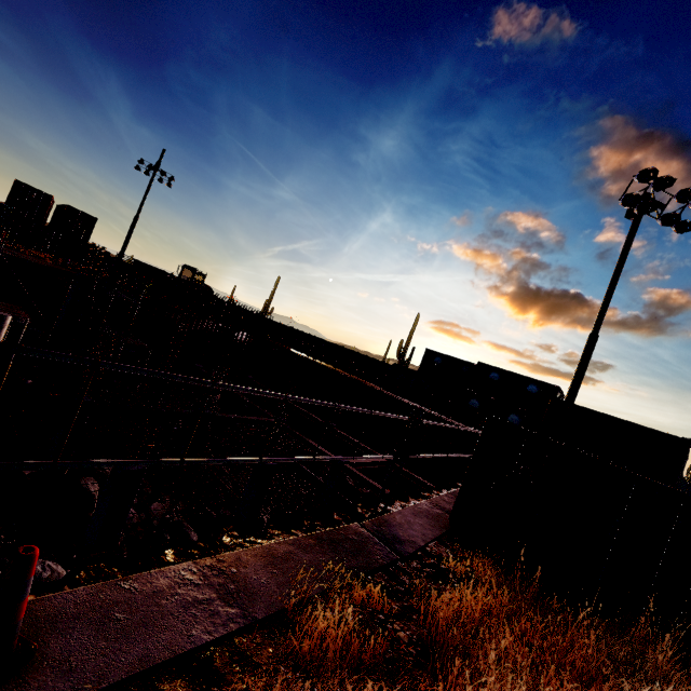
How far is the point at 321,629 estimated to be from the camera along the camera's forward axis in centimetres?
220

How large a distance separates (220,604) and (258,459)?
2.87 ft

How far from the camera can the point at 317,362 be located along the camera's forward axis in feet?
111

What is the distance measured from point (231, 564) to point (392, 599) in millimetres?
1400

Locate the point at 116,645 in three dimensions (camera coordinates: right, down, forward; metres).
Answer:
(-1.12, 1.46, 1.69)

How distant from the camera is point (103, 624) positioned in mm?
1759

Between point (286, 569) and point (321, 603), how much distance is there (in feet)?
1.16

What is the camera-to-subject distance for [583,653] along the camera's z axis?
2.64 meters

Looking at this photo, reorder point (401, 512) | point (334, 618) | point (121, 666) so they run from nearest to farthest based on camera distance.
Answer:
point (121, 666)
point (334, 618)
point (401, 512)

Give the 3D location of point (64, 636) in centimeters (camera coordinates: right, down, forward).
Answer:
(-133, 138, 164)

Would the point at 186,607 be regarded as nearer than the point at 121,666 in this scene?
No

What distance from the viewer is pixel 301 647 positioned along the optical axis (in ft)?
6.88

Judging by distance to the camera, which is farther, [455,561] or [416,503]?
[416,503]

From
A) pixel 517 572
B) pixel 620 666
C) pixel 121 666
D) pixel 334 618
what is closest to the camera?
pixel 121 666

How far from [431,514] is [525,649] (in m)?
2.44

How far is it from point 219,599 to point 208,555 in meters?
0.48

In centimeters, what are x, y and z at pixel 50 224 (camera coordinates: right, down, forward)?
(-2943, -1211, 3444)

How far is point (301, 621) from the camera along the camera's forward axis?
7.29 feet

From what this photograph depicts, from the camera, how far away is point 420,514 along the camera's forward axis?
490 centimetres

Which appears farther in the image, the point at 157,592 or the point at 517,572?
the point at 517,572

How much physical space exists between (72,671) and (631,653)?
4.20 metres

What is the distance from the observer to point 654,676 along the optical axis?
2.94 m

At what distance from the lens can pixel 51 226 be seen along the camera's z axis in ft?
110
